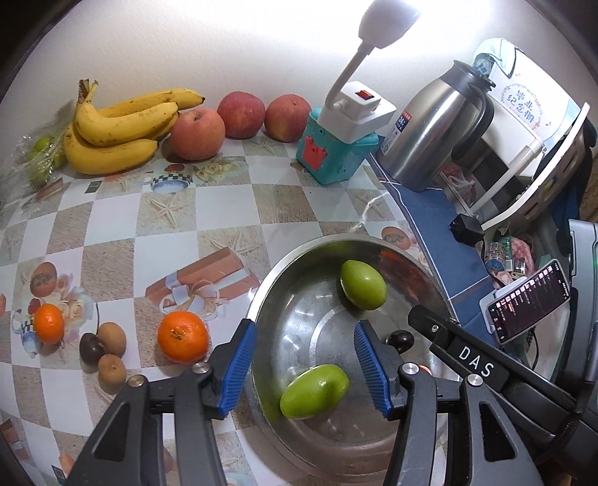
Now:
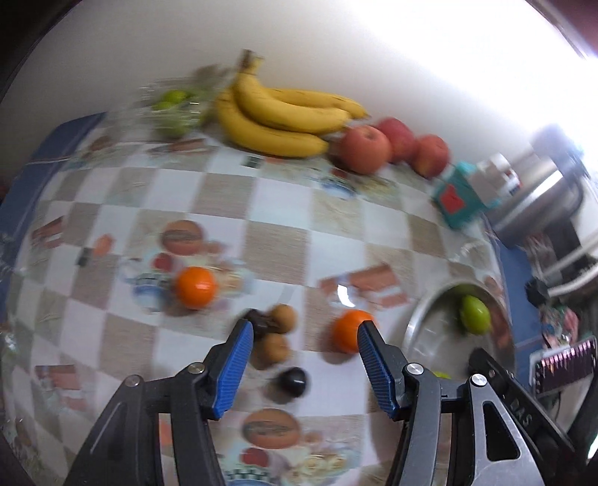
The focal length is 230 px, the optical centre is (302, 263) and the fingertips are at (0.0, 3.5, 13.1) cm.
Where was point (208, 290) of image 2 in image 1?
[54, 324]
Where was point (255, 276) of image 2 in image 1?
[92, 300]
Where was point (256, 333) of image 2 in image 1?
[92, 357]
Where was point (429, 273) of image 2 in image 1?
[290, 243]
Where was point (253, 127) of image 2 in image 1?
[90, 152]
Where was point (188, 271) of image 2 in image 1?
[38, 311]
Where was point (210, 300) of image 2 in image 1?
[64, 333]
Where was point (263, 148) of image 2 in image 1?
[102, 170]
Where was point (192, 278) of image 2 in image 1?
[40, 316]
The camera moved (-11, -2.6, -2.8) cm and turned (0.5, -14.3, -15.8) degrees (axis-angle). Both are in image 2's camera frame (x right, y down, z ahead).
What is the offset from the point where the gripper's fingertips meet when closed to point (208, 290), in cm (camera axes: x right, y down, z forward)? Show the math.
In image 1: (54, 324)
Lens distortion: too large to triangulate
Depth by eye ≈ 17.5 cm
Right of the camera ≈ -7.7 cm
Down from the camera ≈ 2.2 cm
Offset = (right, down, depth) − fingertips = (-7.7, 2.2, 17.5) − (0.0, 3.5, 13.1) = (-7.7, -1.3, 4.4) cm
Would closing now pinch that exact spot? no
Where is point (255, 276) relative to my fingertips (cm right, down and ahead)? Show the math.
In image 1: (92, 300)
Lens distortion: too large to triangulate
Depth by eye ≈ 21.3 cm
Right of the camera = (x − centre x) × depth ÷ focal length = (255 − 302) × 21.3 ÷ 230 = -4.4 cm
Down from the camera = (y − centre y) × depth ÷ focal length = (276 − 263) × 21.3 ÷ 230 = 1.2 cm
Offset = (right, down, depth) − fingertips = (-4.4, 1.2, 21.3) − (0.0, 3.5, 13.1) = (-4.4, -2.3, 8.2) cm
Would closing now pinch that exact spot? no
